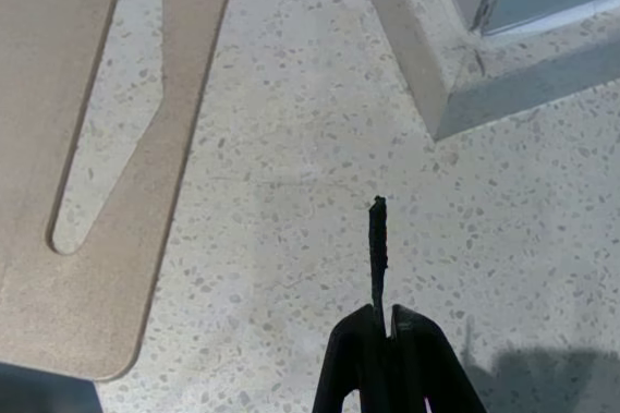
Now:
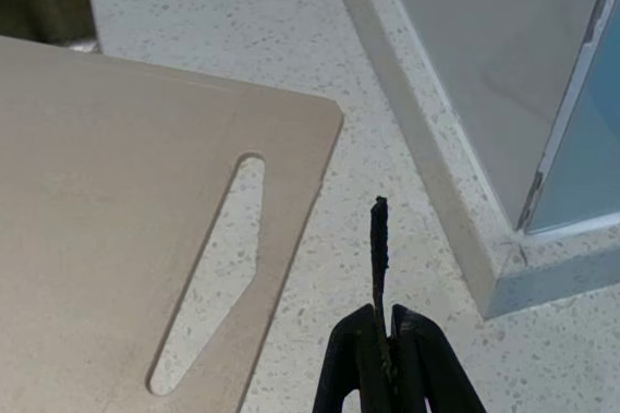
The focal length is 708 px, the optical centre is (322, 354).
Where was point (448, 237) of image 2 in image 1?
[390, 39]
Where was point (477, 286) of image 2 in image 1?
[426, 100]
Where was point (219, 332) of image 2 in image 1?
[126, 174]
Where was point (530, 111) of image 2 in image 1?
out of view
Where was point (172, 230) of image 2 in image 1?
[55, 46]
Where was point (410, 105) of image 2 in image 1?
out of view
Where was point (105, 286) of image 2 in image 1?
out of view
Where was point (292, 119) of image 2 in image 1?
out of view
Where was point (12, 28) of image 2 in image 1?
out of view
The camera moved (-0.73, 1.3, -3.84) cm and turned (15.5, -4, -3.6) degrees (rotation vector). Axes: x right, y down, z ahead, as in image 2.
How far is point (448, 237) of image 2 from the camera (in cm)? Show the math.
In image 1: (390, 39)
Lens distortion: small
Without the rotation = (390, 39) rotated by (-15.5, 4, 3.6) degrees = (446, 252)
Parallax in y = 252 − 237 = 15 px
Pixels from centre = 252 − 354 = -102 px
Depth = (focal length × move down − pixels from centre × move ahead) / parallax = (708 × 1.3 − (-102) × (-3.84)) / 15 = (920.4 − 391.68) / 15 = 528.72 / 15 = 35.2 cm
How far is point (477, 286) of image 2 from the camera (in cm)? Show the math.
In image 1: (426, 100)
Lens distortion: small
Without the rotation = (426, 100) rotated by (-15.5, 4, 3.6) degrees = (479, 308)
Parallax in y = 308 − 286 = 22 px
Pixels from centre = 308 − 354 = -46 px
Depth = (focal length × move down − pixels from centre × move ahead) / parallax = (708 × 1.3 − (-46) × (-3.84)) / 22 = (920.4 − 176.64) / 22 = 743.76 / 22 = 33.8 cm
